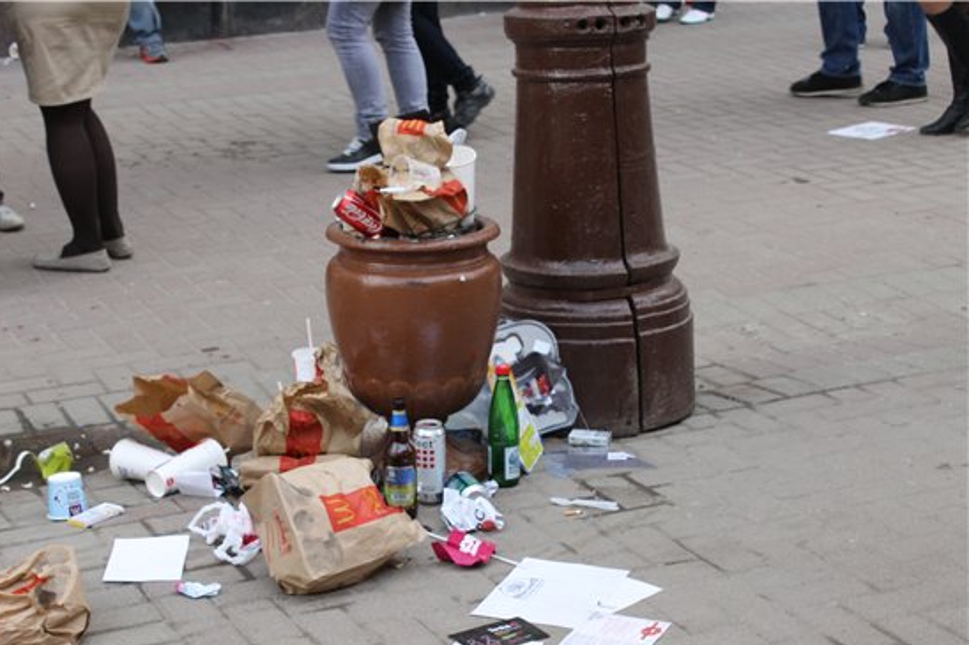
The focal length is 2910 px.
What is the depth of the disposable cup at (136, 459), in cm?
905.1
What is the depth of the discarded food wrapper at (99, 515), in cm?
859.2
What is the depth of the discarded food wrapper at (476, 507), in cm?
830.3
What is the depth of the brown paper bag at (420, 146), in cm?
845.4
